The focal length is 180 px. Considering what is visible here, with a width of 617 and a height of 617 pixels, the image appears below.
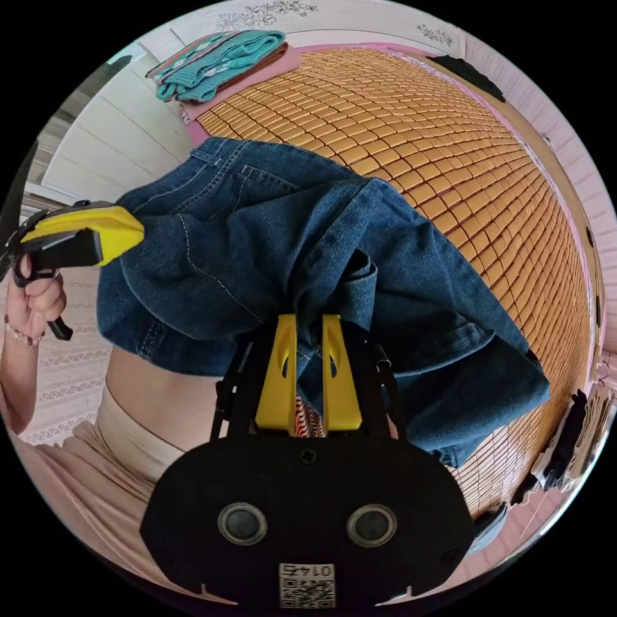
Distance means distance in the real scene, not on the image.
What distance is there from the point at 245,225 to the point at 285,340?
0.115 m

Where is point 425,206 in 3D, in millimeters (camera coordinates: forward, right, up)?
(167, 140, 131)

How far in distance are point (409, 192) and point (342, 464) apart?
0.255 metres

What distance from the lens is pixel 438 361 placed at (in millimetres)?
126

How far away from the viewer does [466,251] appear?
0.162 m

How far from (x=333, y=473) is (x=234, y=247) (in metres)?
0.166

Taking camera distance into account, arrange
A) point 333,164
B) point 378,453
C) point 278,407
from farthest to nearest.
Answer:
1. point 333,164
2. point 278,407
3. point 378,453

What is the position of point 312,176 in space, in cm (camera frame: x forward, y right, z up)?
(16.1, 0.3, 15.0)

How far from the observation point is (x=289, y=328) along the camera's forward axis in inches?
4.08

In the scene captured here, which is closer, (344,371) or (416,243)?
(344,371)

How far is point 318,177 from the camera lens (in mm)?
160

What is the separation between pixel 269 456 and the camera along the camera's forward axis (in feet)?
0.143

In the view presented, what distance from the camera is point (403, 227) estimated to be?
0.515ft

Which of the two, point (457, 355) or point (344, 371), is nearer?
point (344, 371)

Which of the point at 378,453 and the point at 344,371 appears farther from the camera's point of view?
the point at 344,371

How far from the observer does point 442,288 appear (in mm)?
152

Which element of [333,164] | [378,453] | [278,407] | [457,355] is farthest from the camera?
[333,164]

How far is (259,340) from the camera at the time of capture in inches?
3.75

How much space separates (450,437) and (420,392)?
56 mm

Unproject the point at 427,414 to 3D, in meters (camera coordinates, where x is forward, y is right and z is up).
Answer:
(0.136, 0.113, -0.094)

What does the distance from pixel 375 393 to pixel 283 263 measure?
0.108 m

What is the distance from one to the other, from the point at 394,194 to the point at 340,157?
4.10 inches

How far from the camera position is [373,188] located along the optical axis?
0.416 feet
